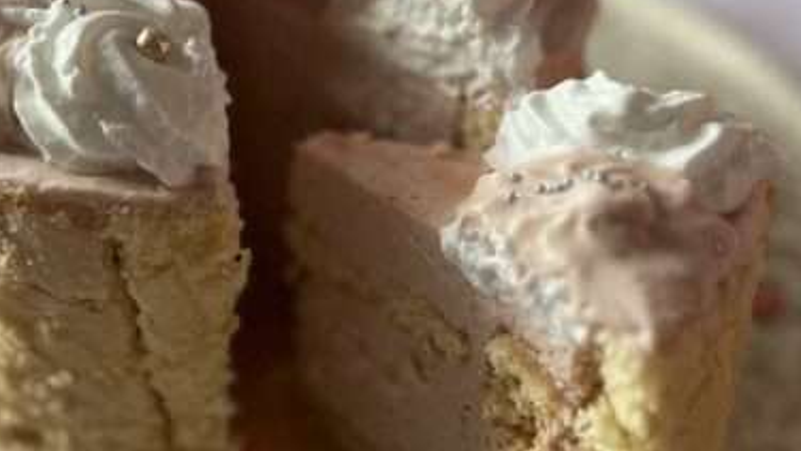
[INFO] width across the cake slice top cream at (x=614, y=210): 2.3 inches
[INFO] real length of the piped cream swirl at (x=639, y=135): 1.9 inches
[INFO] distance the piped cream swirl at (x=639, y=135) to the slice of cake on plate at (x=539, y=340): 1.6 inches
